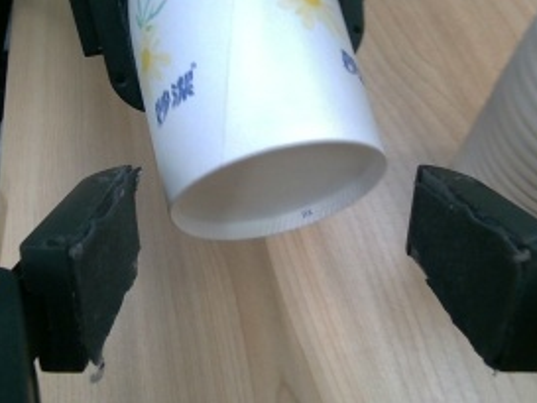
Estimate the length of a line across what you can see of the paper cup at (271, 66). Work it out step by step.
True span ≈ 5.2 cm
Edges: (145, 98), (349, 47)
Apparent span = sqrt((349 - 145)^2 + (98 - 47)^2) = 210 px
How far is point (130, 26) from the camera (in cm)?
11.6
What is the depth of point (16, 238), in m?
0.227
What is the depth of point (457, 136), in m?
0.222
